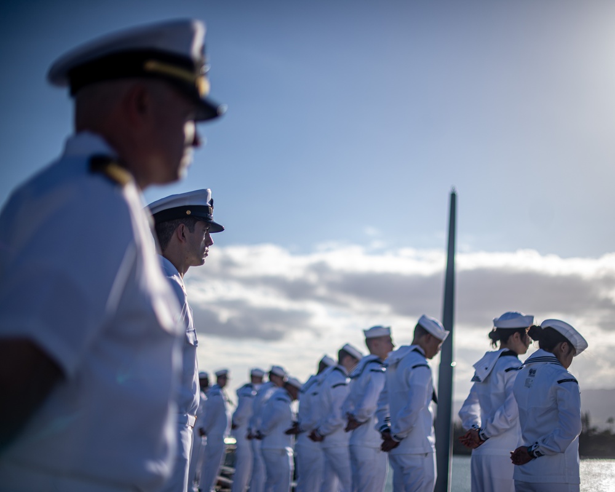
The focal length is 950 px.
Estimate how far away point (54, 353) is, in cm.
150.2
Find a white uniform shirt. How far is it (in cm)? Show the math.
Position in the image: (187, 347)
Endpoints: (166, 258), (193, 414)
Size in pixels = sqrt((193 - 166)**2 + (414 - 258)**2) = 158 px
Physical size ~ 48.6 cm
Distance from the camera = focal length * physical size / size in pixels = 950 * 48.6 / 158 = 292.2 cm
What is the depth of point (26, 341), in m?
1.50
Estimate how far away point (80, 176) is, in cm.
160.1
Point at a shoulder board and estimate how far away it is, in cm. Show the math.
Position in the image: (110, 169)
Endpoints: (90, 158), (130, 181)
Size in pixels = sqrt((130 - 90)**2 + (181 - 158)**2) = 46 px
Physical size ~ 8.0 cm
Distance from the camera = focal length * physical size / size in pixels = 950 * 8.0 / 46 = 165.2 cm
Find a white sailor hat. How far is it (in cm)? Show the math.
Position in the image: (144, 61)
Endpoints: (58, 58), (206, 63)
Size in pixels = sqrt((206 - 58)**2 + (63 - 58)**2) = 148 px
Physical size ~ 26.9 cm
Distance from the camera = focal length * physical size / size in pixels = 950 * 26.9 / 148 = 172.7 cm
